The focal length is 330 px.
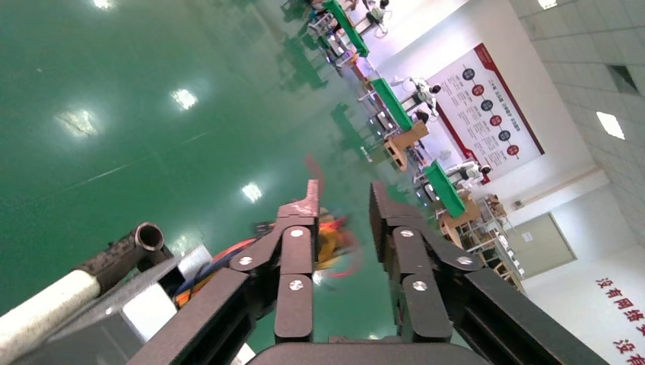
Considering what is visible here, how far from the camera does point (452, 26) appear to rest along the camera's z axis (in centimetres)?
552.0
